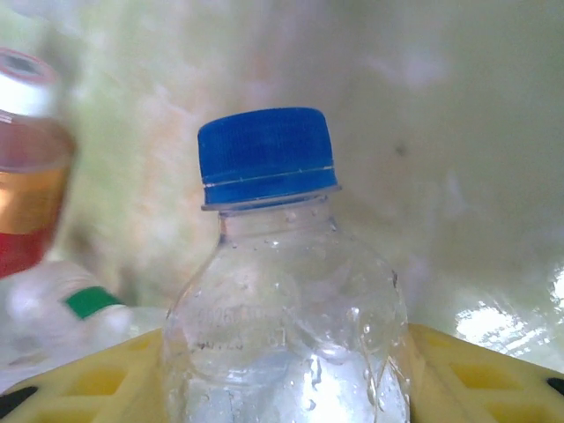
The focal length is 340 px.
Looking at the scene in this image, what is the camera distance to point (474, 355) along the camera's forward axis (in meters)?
0.072

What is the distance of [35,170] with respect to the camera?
17.2cm

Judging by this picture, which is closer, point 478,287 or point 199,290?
point 199,290

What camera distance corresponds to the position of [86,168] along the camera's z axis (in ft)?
0.648

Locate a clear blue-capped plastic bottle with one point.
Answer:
(282,291)

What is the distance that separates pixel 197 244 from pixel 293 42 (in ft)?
0.327

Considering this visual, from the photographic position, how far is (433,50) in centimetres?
10.1

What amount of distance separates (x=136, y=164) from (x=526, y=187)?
16.7cm

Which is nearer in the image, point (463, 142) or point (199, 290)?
point (199, 290)

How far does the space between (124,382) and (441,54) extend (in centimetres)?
11.6

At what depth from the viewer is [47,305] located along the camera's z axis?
0.572 ft

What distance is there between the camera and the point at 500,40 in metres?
0.093

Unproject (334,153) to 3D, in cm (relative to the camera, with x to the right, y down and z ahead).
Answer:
(1.8, -2.1, 12.4)

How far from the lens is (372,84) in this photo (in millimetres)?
112

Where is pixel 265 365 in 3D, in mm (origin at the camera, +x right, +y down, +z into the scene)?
(-3, 28, 62)

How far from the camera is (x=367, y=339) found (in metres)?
0.066

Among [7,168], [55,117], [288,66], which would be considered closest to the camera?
[288,66]
